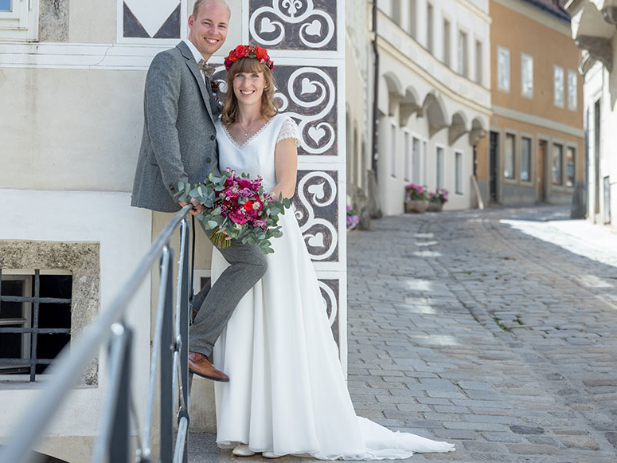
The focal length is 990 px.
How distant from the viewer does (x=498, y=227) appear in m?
18.6

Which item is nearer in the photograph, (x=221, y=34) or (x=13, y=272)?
(x=221, y=34)

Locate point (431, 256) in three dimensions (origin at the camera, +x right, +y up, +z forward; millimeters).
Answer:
(1663, -335, 13355)

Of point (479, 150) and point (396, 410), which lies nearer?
point (396, 410)

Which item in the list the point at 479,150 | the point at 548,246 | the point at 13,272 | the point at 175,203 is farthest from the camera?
the point at 479,150

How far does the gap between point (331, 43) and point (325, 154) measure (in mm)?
593

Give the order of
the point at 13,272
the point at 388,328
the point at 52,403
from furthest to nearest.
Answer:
the point at 388,328, the point at 13,272, the point at 52,403

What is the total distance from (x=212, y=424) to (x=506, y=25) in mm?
31630

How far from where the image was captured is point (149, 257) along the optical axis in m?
2.02

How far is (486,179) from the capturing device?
3414 centimetres

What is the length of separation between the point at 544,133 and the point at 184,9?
34018mm

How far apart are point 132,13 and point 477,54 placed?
28105mm

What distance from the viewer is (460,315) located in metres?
8.81

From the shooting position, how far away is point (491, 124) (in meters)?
34.6

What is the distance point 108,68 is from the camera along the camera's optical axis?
5218 mm

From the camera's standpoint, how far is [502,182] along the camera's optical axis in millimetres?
35042

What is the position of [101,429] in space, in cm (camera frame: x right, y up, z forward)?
(-30, -29, 143)

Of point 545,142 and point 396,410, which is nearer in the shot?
point 396,410

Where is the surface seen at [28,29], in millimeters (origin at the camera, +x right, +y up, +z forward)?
(-1483, 1070, 5221)

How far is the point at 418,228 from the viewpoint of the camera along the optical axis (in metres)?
18.8

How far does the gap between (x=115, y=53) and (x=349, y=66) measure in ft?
41.3

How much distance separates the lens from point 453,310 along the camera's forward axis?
9.08 metres

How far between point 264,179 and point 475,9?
2799 centimetres
